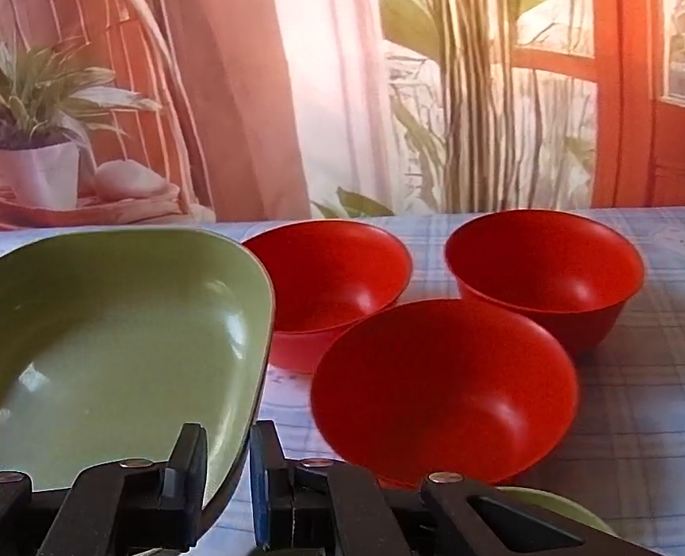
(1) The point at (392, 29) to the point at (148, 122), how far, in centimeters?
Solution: 27.2
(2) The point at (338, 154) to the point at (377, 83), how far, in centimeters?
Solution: 8.4
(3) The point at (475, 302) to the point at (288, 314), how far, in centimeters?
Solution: 13.0
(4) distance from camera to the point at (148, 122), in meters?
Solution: 0.586
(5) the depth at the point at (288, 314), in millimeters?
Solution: 372
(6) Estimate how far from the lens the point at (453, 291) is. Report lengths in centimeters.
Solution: 39.0
